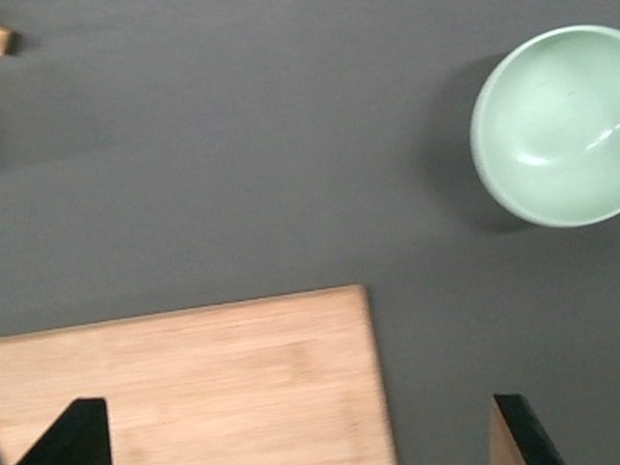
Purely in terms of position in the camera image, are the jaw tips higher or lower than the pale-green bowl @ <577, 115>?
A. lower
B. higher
A.
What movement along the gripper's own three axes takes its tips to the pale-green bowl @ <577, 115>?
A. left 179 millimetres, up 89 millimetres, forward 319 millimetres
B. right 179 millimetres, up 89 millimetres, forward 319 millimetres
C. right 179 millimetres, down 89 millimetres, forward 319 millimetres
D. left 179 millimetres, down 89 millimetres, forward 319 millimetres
B.
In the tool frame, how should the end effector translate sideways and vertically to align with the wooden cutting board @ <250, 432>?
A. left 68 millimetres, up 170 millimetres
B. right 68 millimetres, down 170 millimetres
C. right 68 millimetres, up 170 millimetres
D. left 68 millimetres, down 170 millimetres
D.
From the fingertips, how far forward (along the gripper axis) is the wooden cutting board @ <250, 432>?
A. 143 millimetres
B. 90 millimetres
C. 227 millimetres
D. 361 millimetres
D.
